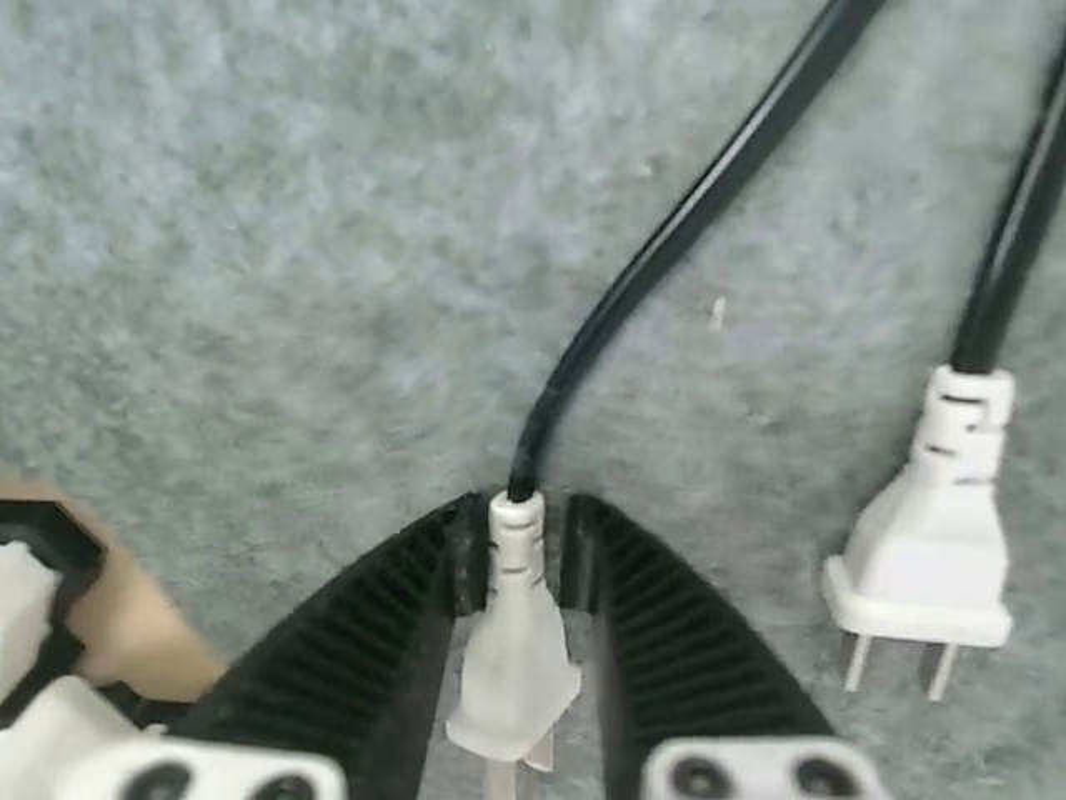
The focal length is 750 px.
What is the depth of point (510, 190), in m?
0.105
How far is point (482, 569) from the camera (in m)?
0.121
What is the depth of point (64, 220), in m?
0.114
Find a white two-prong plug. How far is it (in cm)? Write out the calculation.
Position in the image: (512, 640)
Endpoints: (469, 637), (570, 658)
Size in the image = sqrt((570 - 469)^2 + (658 - 637)^2) = 103 px
True size: about 1.8 cm
Distance = focal length * true size / size in the image = 750 * 1.8 / 103 = 13.1 cm
